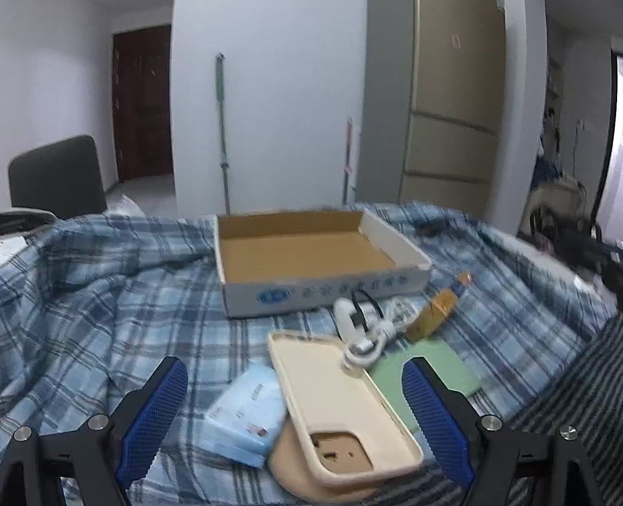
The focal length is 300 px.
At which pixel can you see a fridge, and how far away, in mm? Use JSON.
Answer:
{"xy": [438, 88], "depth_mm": 991}

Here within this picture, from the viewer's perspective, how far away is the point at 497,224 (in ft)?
5.00

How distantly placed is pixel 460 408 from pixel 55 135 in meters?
3.00

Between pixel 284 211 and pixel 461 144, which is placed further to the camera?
pixel 461 144

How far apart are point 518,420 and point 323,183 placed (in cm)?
150.5

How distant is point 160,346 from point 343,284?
0.620ft

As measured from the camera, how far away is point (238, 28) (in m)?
1.10

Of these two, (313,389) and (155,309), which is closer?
(313,389)

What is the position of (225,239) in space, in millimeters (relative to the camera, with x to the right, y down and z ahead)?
(-126, -21, 432)

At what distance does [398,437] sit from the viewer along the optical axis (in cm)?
16.1

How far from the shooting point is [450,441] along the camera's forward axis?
0.215ft

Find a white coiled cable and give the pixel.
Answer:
(372, 336)

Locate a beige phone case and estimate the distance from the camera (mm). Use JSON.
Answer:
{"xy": [339, 412], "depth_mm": 177}

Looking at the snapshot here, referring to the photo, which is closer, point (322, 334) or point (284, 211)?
point (322, 334)

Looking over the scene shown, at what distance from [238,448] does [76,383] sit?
0.495ft

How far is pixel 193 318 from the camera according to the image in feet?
0.94

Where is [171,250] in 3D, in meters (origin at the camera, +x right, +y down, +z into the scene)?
(-0.181, -0.005, 0.361)

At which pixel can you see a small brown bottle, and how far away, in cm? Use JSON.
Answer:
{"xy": [435, 314], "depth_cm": 24.8}

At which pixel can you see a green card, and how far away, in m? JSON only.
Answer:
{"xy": [452, 369], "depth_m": 0.232}

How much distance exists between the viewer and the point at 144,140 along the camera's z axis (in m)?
3.36

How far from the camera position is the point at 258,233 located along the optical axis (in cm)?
44.7

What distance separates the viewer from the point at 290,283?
11.12 inches

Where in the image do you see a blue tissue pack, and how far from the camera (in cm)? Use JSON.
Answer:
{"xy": [246, 412], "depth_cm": 15.9}
